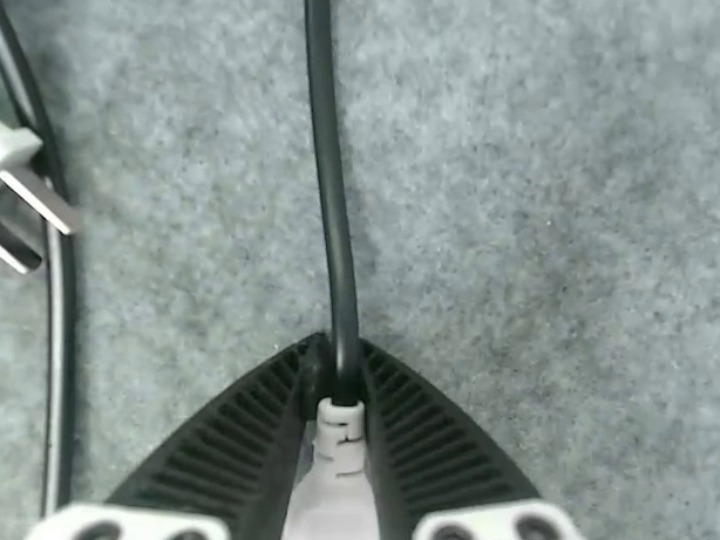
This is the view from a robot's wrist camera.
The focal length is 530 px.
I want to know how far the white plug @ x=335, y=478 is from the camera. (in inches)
4.6 inches

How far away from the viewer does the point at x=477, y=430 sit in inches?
3.8 inches

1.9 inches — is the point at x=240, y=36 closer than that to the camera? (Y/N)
N

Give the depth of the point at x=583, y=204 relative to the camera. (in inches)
5.3 inches

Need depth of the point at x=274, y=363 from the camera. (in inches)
4.4 inches

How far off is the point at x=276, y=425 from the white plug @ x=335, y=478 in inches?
1.1 inches

